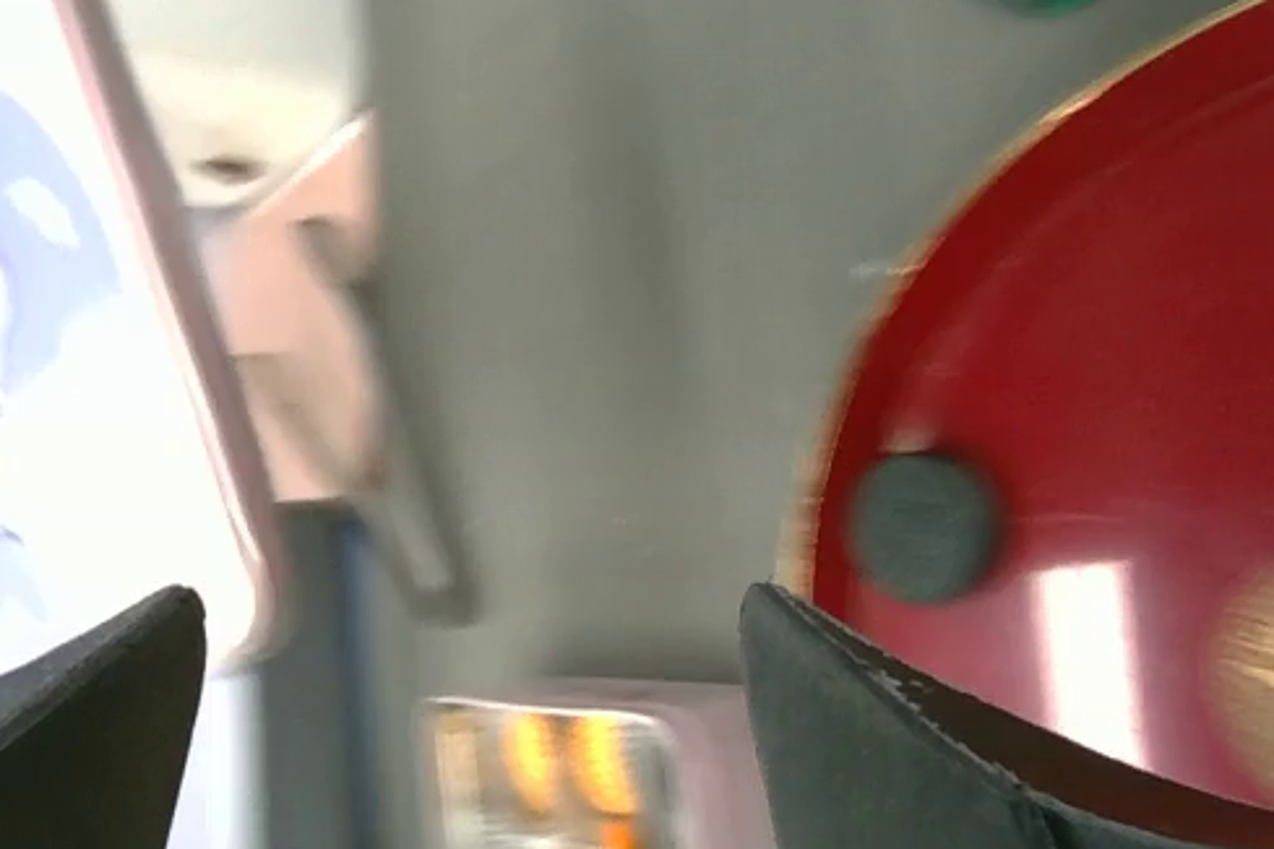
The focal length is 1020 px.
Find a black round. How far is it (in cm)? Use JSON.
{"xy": [923, 527], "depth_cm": 29.3}
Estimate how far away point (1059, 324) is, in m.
0.270
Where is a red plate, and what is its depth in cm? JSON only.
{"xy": [1108, 332], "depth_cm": 26.0}
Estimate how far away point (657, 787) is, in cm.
39.2
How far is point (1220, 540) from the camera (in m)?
0.240
